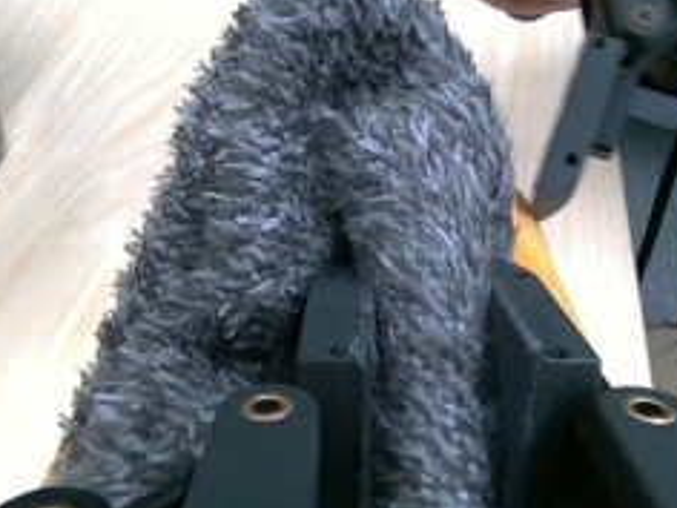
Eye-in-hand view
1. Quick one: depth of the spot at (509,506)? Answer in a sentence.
The range from the camera to the spot at (509,506) is 3.1 inches.
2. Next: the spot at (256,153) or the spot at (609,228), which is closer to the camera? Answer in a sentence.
Comparing the spot at (256,153) with the spot at (609,228), the nearer to the camera is the spot at (256,153).
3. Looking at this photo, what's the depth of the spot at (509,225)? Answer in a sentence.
The range from the camera to the spot at (509,225) is 3.7 inches.
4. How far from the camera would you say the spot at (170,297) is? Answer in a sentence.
Relative to the camera, the spot at (170,297) sits at a depth of 3.5 inches.
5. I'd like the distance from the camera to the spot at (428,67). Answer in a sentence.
In this image, the depth of the spot at (428,67) is roughly 3.5 inches.
